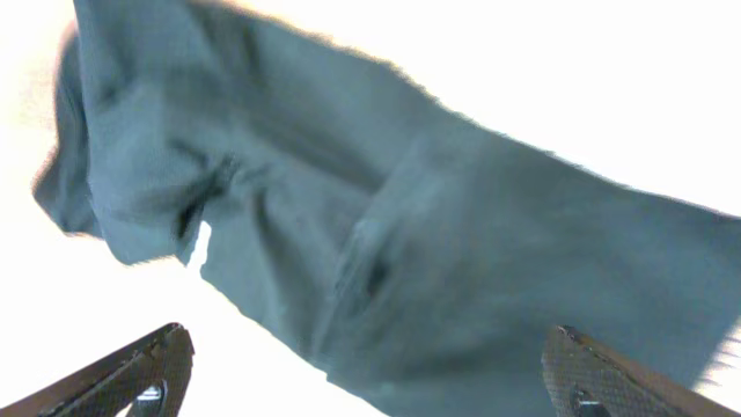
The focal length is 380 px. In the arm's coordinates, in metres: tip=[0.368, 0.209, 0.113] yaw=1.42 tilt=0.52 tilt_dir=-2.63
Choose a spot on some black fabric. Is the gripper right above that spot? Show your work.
Black fabric: pixel (415, 242)
Where the gripper would land: (436, 269)
Error right in the picture ≈ -0.011 m
Error up in the picture ≈ 0.013 m
Picture right, in the arm's axes = (cos(yaw), sin(yaw)) = (cos(1.42), sin(1.42)) = (0.150, 0.989)
Picture up, in the arm's axes = (-sin(yaw), cos(yaw)) = (-0.989, 0.150)
Move = error right · picture right + error up · picture up = -0.011 · (0.150, 0.989) + 0.013 · (-0.989, 0.150) = (-0.015, -0.009) m
New position = tip + move = (0.368, 0.209) + (-0.015, -0.009) = (0.353, 0.200) m
Distance to move = √((-0.015)² + (-0.009)²) = 0.017 m
Lined up (within 0.02 m)? 0.017 < 0.02, so yes
